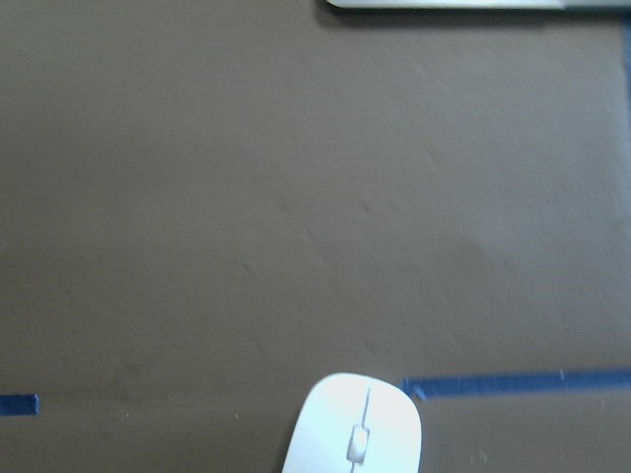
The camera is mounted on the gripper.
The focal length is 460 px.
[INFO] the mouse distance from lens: 8 inches.
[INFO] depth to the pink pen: Not in frame.
